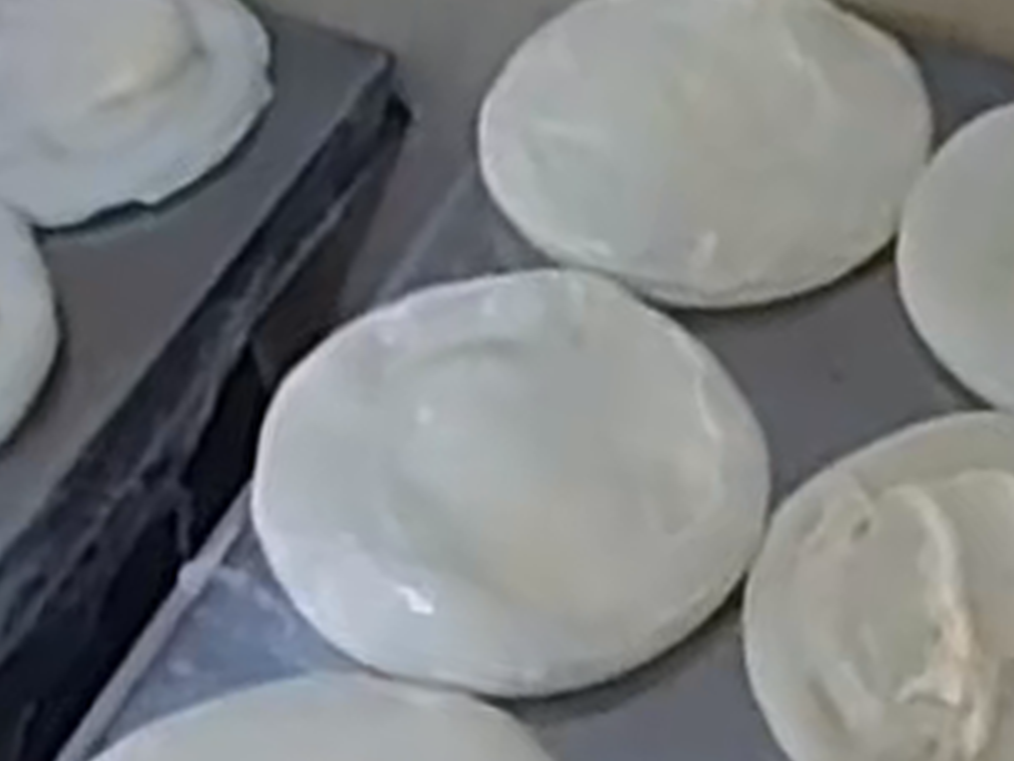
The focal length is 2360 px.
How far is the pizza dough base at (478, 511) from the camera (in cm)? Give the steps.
Edge pixels: (251, 484), (769, 484)
True size ≈ 15.5 cm
Apparent size = 769 - 251 = 518 px
Depth = focal length · true size / apparent size = 2360 · 15.5 / 518 = 70.6 cm
